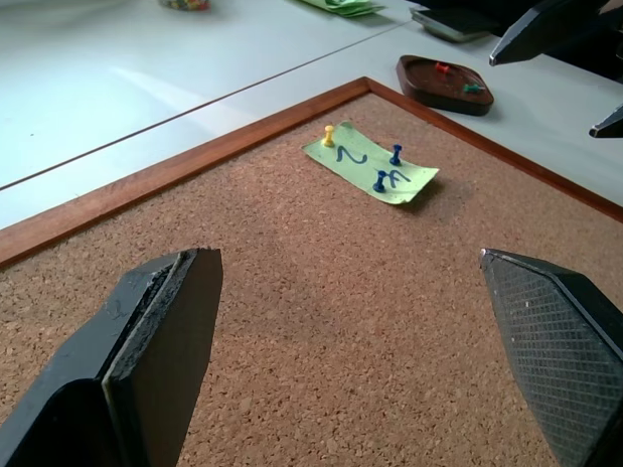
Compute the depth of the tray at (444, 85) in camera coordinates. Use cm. 39.4 cm
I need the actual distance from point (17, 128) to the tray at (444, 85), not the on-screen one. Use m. 0.359 m
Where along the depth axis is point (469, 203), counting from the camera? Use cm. 25.3 cm
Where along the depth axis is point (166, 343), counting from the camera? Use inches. 2.7 in
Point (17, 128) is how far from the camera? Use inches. 9.5 in
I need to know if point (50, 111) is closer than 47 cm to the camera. Yes
